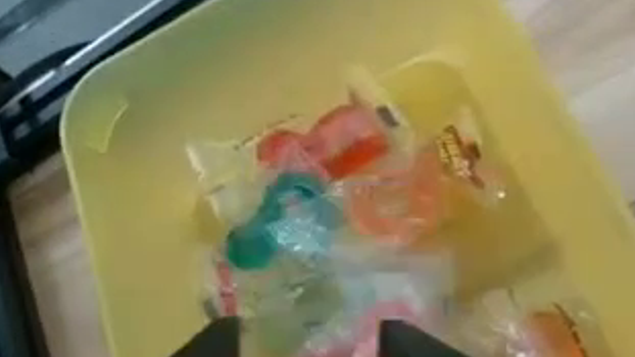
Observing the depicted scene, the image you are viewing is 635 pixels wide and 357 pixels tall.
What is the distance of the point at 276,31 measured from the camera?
0.205m

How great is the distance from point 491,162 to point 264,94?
0.078m

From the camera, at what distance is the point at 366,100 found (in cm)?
22.9

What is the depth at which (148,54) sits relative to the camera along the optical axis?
201 mm

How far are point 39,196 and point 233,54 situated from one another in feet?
0.400

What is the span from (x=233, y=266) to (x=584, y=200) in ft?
0.341

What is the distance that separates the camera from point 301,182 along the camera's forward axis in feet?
0.700

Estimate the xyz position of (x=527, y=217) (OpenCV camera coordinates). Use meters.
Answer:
(0.063, 0.012, 0.208)

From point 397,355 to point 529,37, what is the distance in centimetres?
16.6

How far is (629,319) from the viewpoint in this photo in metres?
0.189

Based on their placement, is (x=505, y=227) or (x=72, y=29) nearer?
(x=505, y=227)

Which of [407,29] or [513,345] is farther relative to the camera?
[407,29]

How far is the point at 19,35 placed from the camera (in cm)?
152.9

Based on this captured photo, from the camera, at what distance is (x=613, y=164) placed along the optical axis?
0.683ft

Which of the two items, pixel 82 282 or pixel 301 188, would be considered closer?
pixel 301 188

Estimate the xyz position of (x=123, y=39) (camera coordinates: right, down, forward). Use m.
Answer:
(-0.080, -0.057, 0.271)

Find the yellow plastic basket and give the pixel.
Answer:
[613, 247]

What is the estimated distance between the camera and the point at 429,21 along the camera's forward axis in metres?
0.223
